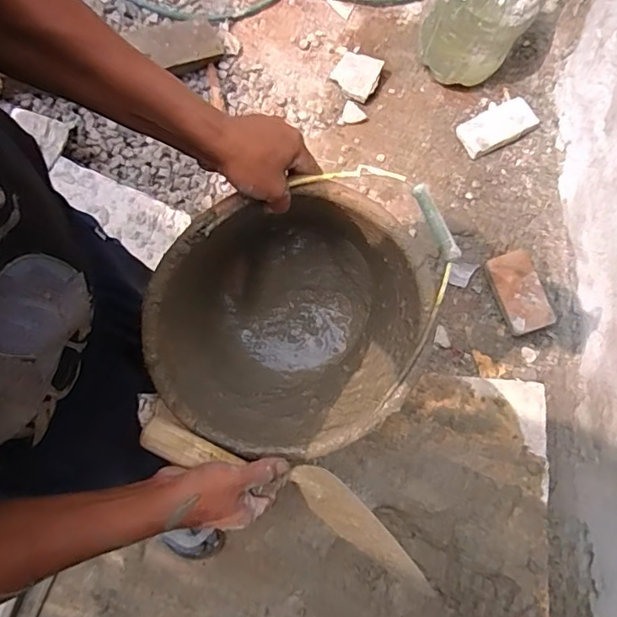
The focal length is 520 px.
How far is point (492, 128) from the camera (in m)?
1.44
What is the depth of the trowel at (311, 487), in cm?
51.2
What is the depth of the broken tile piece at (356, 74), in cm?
147.5
